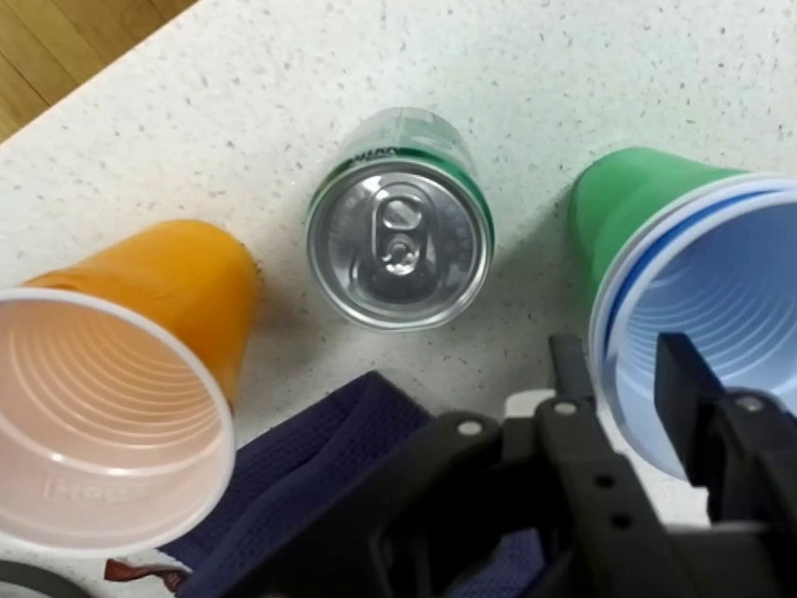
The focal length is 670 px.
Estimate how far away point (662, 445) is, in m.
0.201
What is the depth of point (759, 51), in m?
0.279
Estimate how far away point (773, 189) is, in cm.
17.2
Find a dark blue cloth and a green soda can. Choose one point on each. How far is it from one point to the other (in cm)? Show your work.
Dark blue cloth: pixel (327, 445), depth ≈ 31.8 cm
Green soda can: pixel (399, 236), depth ≈ 19.3 cm
Difference across the image ≈ 10.0 cm
Depth difference = 31.8 - 19.3 = 12.5 cm
Straight-line distance = √(difference across the image² + depth difference²) = √(10.0² + 12.5²) = 16.0 cm
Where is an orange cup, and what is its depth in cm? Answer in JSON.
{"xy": [76, 368], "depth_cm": 25.3}
